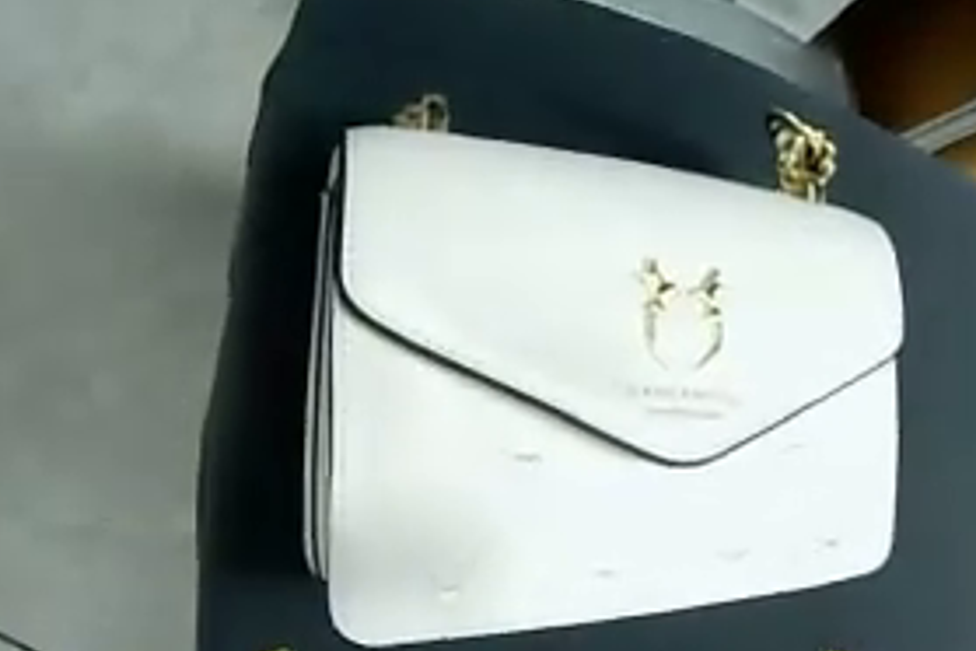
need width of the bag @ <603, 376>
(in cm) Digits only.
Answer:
13.0
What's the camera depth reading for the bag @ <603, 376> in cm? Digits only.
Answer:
19.5
